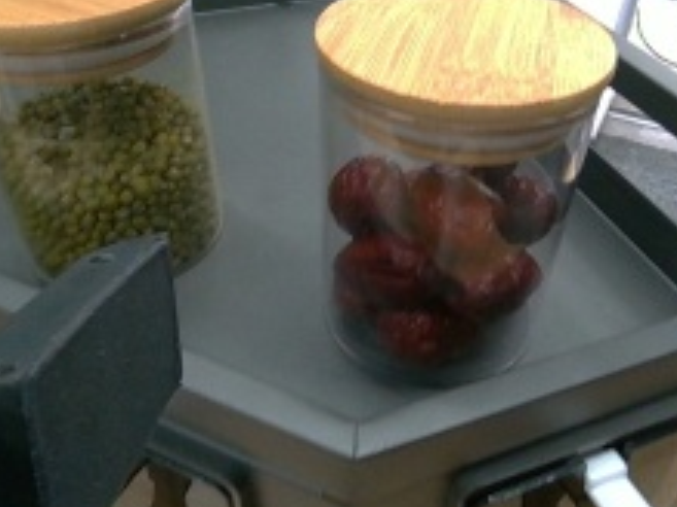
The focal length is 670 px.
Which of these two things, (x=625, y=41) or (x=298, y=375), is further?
(x=625, y=41)

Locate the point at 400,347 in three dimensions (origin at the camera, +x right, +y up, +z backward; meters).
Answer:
(0.016, -0.025, -0.176)

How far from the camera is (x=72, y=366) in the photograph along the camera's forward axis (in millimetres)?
73

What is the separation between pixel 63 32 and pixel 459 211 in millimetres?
99

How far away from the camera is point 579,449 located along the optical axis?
0.174 m

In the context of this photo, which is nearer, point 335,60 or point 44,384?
point 44,384

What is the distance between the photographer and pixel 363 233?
6.33 inches

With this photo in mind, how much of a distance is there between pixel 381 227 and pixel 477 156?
3.2cm

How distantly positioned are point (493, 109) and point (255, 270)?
117mm

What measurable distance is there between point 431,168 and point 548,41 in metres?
0.040

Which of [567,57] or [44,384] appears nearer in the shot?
[44,384]

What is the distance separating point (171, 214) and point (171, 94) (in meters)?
0.037

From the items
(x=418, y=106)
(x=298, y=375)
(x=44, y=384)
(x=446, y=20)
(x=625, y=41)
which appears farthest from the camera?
(x=625, y=41)

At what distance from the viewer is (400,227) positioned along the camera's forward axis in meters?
0.152

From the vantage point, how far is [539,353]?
0.192 metres

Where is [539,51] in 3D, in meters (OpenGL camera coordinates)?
(0.043, 0.043, -0.139)

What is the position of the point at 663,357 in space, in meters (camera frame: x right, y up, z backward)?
(0.083, -0.026, -0.166)

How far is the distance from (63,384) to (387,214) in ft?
0.303

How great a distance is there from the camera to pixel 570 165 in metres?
0.143

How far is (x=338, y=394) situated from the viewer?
18.3cm

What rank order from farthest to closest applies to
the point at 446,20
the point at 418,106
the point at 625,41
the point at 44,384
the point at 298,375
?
the point at 625,41 > the point at 298,375 > the point at 446,20 > the point at 418,106 > the point at 44,384

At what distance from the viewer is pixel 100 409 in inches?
3.13

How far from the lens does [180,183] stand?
20.3 cm
